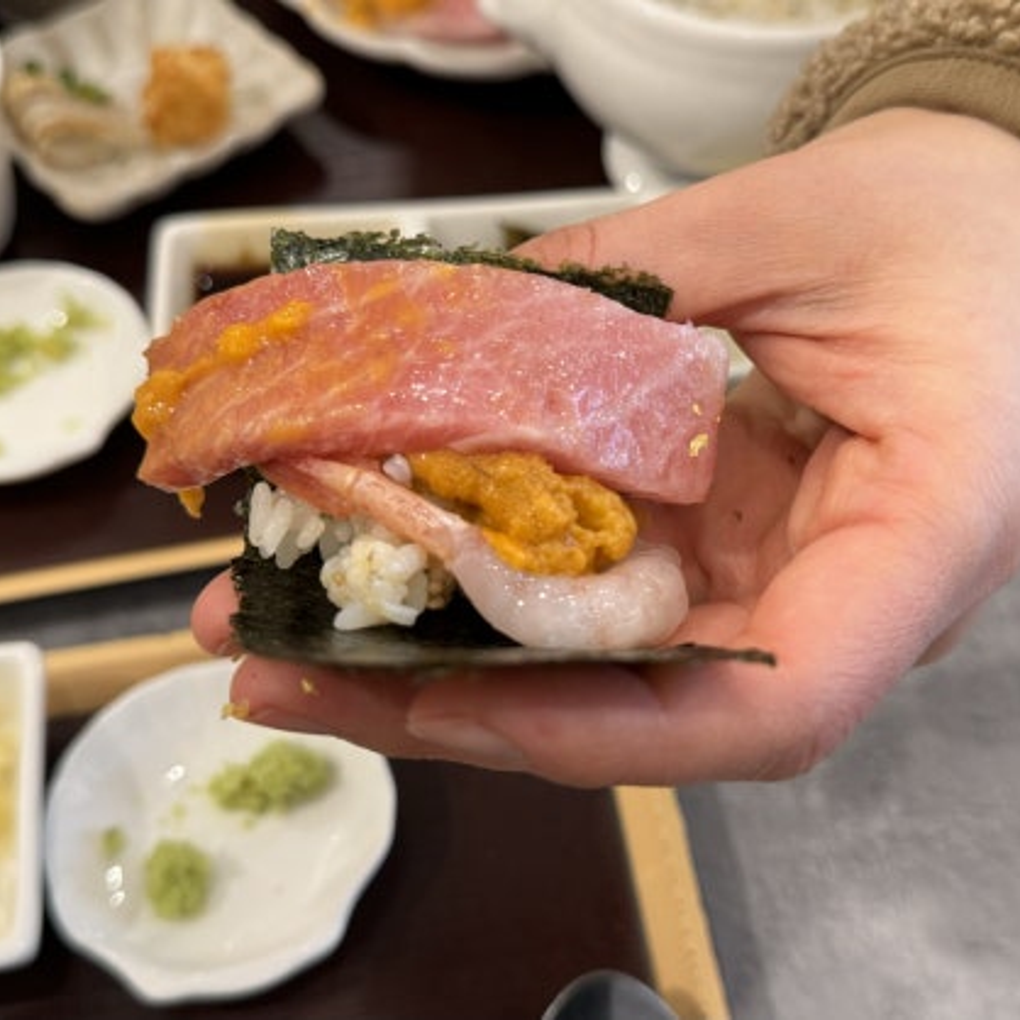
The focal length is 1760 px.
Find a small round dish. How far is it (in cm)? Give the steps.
Position in the image: (247, 852)
Endpoints: (50, 799), (359, 891)
Span in the image = sqrt((359 - 50)^2 + (891 - 799)^2) = 322 px
Physical span: about 7.1 cm
Depth = focal length * physical span / span in the image = 1760 * 7.1 / 322 = 38.8 cm
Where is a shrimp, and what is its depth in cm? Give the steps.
Position in the image: (496, 581)
Endpoints: (262, 469), (672, 630)
Span in the image = sqrt((672 - 262)^2 + (630 - 469)^2) = 440 px
Physical span: about 6.9 cm
Depth = focal length * physical span / span in the image = 1760 * 6.9 / 440 = 27.6 cm
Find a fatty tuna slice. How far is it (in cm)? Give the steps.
Position in the image: (433, 379)
Endpoints: (150, 369), (725, 389)
Span in the image = sqrt((725 - 150)^2 + (389 - 369)^2) = 575 px
Physical span: about 9.7 cm
Depth = focal length * physical span / span in the image = 1760 * 9.7 / 575 = 29.7 cm
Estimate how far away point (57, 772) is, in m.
0.393
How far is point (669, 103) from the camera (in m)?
0.460
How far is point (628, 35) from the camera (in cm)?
44.8
